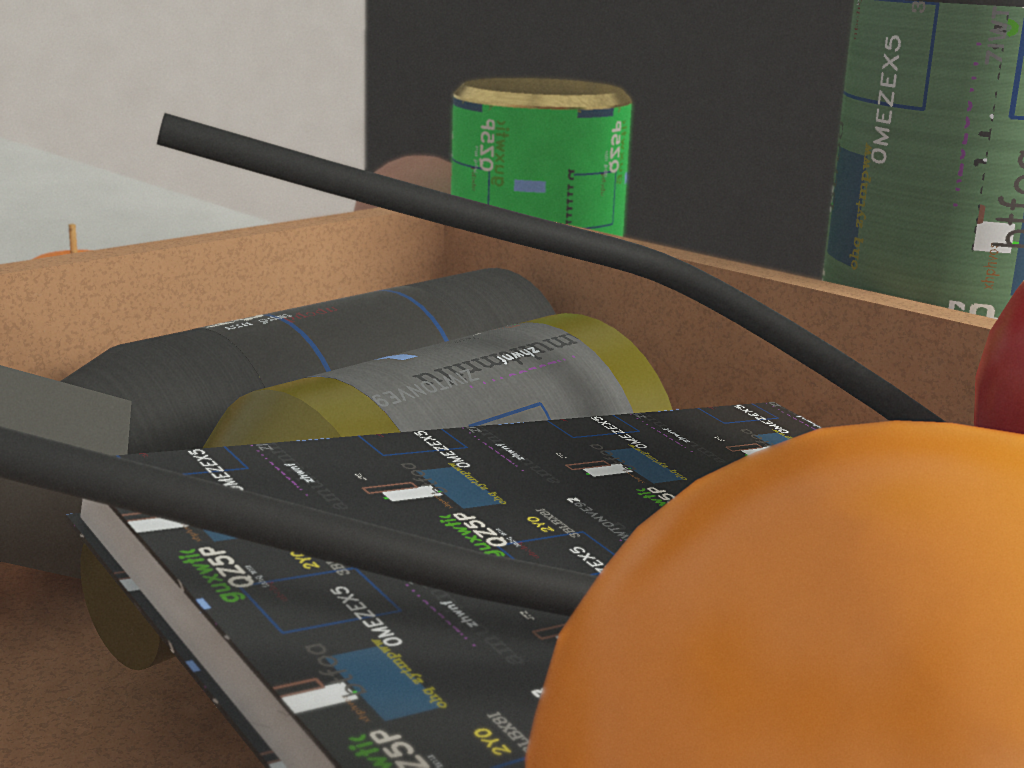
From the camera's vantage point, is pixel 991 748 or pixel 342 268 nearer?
pixel 991 748

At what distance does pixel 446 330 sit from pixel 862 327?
120mm

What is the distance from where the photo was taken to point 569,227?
0.298 m

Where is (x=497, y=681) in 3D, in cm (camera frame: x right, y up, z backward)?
(-0.2, -4.3, -19.3)

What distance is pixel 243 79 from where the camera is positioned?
59.02 inches

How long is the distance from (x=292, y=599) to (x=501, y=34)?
267.7cm

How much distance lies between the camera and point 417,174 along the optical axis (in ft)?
2.029

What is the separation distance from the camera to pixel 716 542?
0.114 metres

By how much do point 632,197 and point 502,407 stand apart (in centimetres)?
250.7

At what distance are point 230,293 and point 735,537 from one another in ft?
1.065

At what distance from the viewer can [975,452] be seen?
0.115 metres

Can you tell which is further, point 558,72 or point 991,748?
point 558,72

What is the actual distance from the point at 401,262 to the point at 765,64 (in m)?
2.272

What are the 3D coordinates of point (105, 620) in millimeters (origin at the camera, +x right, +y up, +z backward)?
(-84, -49, -273)

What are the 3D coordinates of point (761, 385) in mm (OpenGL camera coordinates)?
(75, 0, -397)

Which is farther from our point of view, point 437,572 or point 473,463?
point 473,463

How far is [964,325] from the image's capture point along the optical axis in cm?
34.8

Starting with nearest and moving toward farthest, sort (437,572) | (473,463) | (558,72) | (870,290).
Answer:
(437,572) → (473,463) → (870,290) → (558,72)

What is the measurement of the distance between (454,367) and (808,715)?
0.217 metres

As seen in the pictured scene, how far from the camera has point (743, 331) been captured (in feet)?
1.303

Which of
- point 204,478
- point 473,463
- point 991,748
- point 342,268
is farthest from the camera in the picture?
point 342,268

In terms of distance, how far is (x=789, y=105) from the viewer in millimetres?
2602

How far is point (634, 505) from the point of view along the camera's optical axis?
26.5cm
